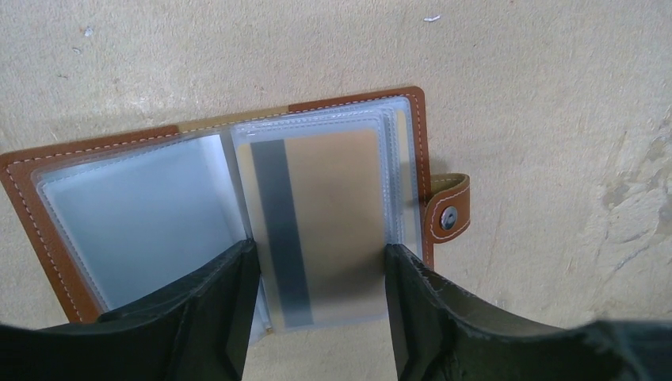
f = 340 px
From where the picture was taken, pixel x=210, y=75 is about 13.5 centimeters away.
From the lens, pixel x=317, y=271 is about 15.3 centimeters away.
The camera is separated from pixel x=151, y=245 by 14.3 centimeters.
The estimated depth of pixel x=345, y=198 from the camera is 14.4 centimeters.
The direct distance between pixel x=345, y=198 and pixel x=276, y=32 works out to 7.2 centimeters.
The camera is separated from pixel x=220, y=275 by 9.9 centimeters.
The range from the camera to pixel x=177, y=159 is 13.7 centimeters.
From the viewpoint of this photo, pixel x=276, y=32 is 13.4 centimeters away.
